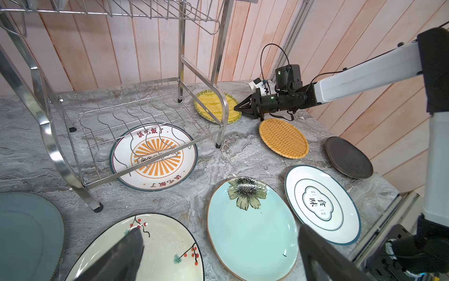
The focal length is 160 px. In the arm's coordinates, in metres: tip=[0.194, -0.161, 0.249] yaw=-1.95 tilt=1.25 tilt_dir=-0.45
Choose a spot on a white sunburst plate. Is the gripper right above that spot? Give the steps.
White sunburst plate: pixel (153, 138)
Where the gripper would land: (191, 280)
Offset right in the image ≈ -0.141 m
Offset up in the image ≈ 0.285 m
Image right, in the arm's axes = (cos(yaw), sin(yaw)) = (cos(-1.95), sin(-1.95)) = (-0.370, -0.929)
Image up, in the arm's axes = (-sin(yaw), cos(yaw)) = (0.929, -0.370)
Move = offset right × image right + offset up × image up = -0.141 × (-0.370, -0.929) + 0.285 × (0.929, -0.370) = (0.317, 0.026) m
New position = tip + move = (0.194, -0.161) + (0.317, 0.026) = (0.511, -0.135) m
Length of the move = √(0.317² + 0.026²) = 0.318 m
Lined up (within 0.02 m)? 0.318 ≥ 0.02, so no
